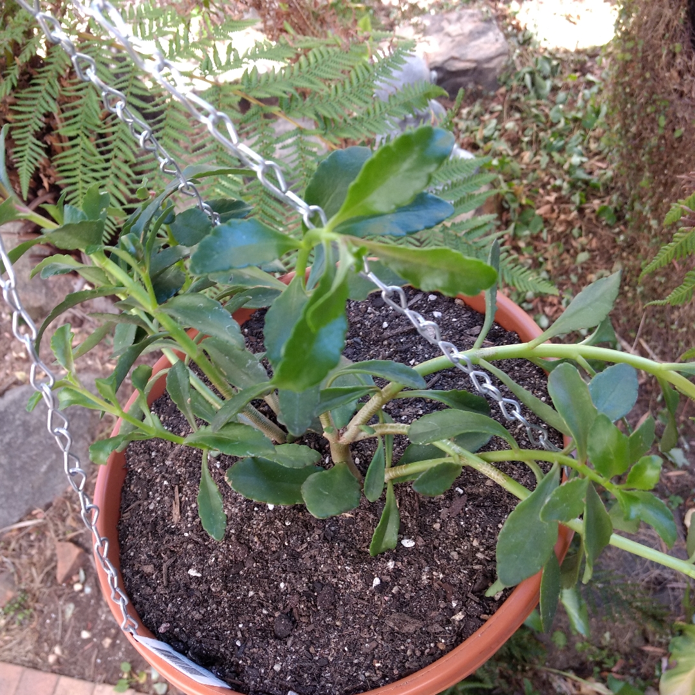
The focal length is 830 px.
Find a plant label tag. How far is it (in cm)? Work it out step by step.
Position in the image: (181, 662)
Endpoints: (133, 634), (230, 689)
Size in the image = √((230 - 133)² + (689 - 634)²) = 112 px
True size ≈ 6.4 cm
Depth = focal length · true size / size in the image = 830 · 6.4 / 112 = 47.4 cm
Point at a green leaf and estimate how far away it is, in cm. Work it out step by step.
Position in the image: (435, 268)
Endpoints: (362, 244), (494, 282)
Size in the image = √((494 - 362)² + (282 - 244)²) = 137 px
True size ≈ 5.6 cm
Depth = focal length · true size / size in the image = 830 · 5.6 / 137 = 33.9 cm
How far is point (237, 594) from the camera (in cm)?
54.0
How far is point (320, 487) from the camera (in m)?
0.458
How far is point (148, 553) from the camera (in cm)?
56.5
